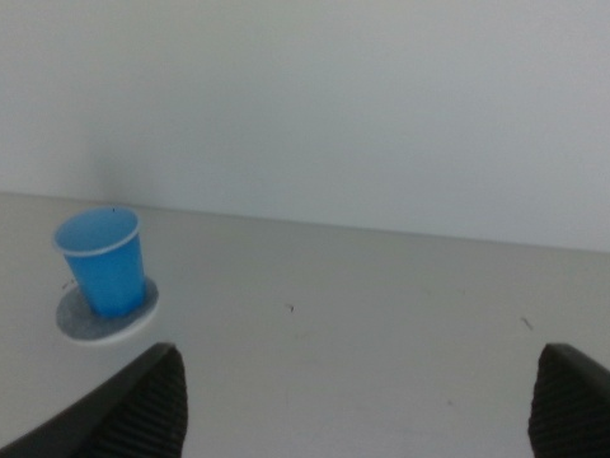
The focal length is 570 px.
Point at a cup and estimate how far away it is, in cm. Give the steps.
Position in the image: (97, 242)
Edges: (84, 211), (139, 306)
Size in pixels = sqrt((139 - 84)**2 + (306 - 211)**2) = 110 px
Physical size ~ 9.4 cm
Depth = focal length * physical size / size in pixels = 570 * 9.4 / 110 = 48.7 cm
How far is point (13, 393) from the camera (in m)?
0.44
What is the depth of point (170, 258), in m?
0.59
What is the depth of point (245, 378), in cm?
46.7
